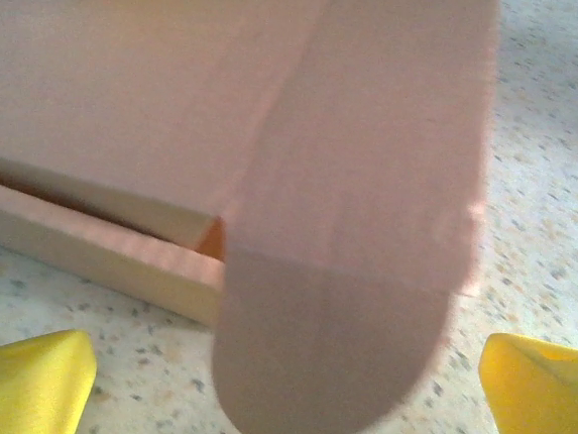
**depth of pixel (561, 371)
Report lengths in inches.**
Measured from the camera, pixel (561, 371) is 3 in away.

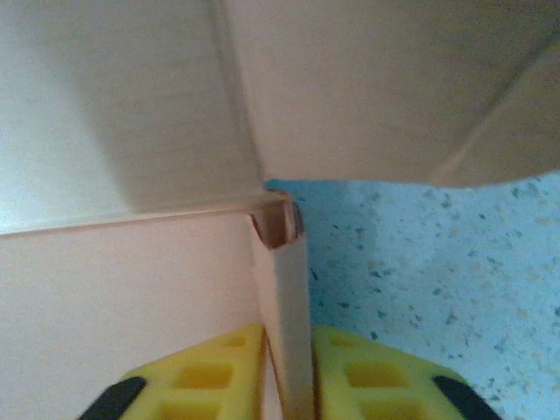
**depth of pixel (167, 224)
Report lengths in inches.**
Measured from the camera, pixel (167, 224) is 4 in away.

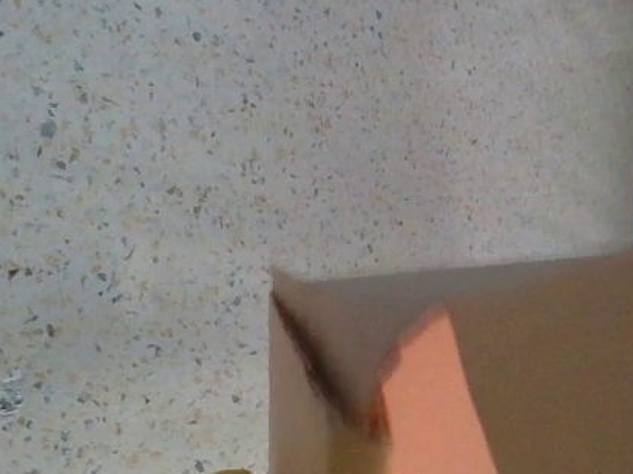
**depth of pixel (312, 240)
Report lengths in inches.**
Measured from the camera, pixel (312, 240) is 10 in away.

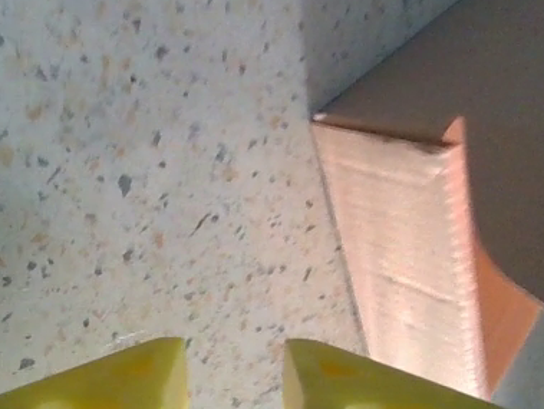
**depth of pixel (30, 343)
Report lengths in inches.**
Measured from the camera, pixel (30, 343) is 4 in away.

